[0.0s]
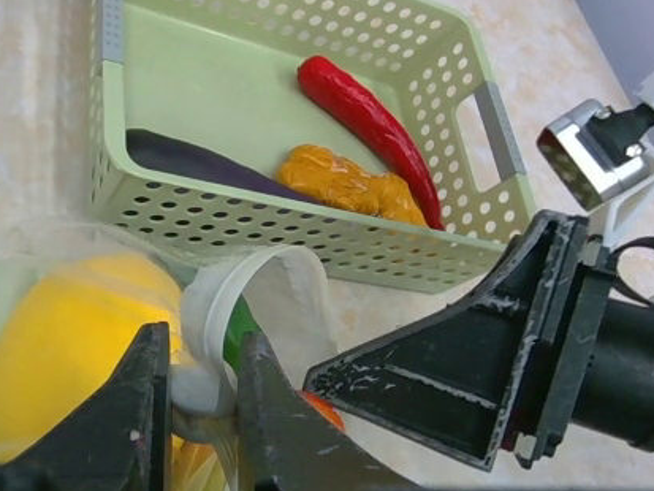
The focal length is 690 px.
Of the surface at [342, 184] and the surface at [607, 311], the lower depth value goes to the surface at [607, 311].
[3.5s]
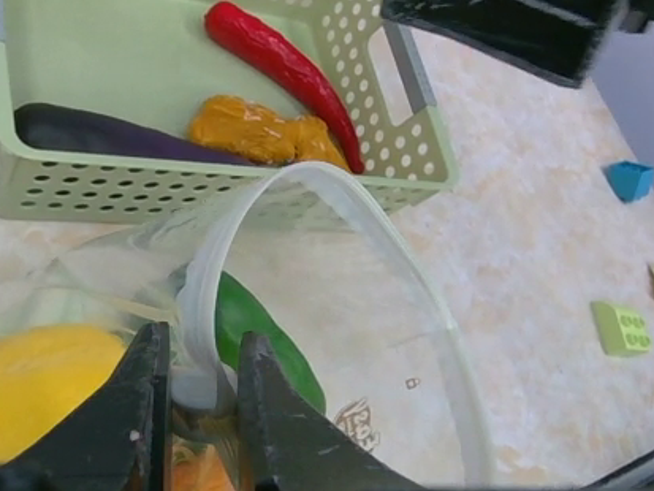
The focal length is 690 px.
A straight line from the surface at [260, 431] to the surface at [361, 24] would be 48 centimeters long.
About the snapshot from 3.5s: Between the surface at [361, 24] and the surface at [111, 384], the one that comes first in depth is the surface at [111, 384].
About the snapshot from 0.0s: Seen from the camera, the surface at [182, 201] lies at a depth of 34 centimeters.
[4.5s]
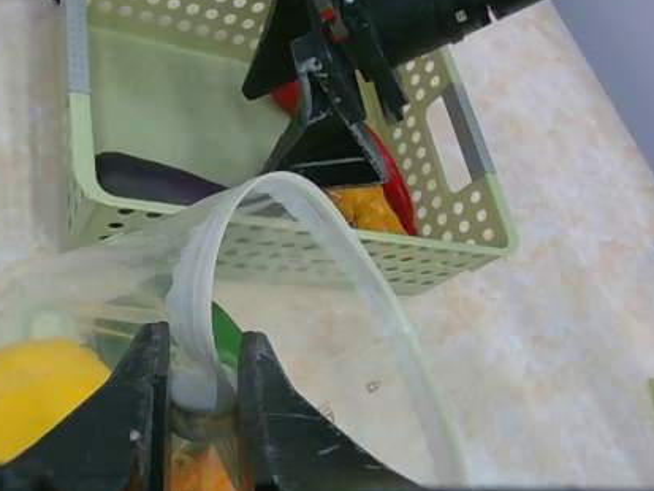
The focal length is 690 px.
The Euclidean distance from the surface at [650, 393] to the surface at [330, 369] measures 32 centimeters.
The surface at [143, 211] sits 33 centimeters from the camera.
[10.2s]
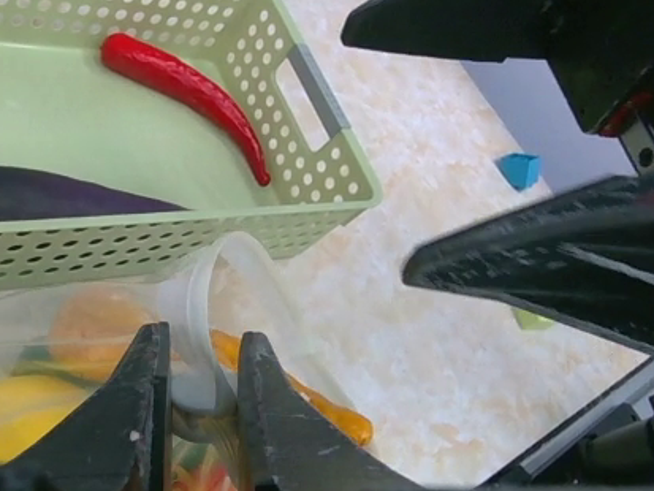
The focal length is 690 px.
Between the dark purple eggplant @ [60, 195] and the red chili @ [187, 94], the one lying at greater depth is the red chili.
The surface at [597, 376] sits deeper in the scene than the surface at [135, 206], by 30 centimeters.
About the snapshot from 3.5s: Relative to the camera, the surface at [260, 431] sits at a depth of 9 centimeters.
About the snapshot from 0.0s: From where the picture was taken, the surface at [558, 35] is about 84 centimeters away.
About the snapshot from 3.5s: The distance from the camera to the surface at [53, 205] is 35 centimeters.
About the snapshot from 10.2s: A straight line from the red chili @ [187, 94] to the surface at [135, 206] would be 15 centimeters long.
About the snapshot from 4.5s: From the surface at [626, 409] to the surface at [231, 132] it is 39 centimeters.
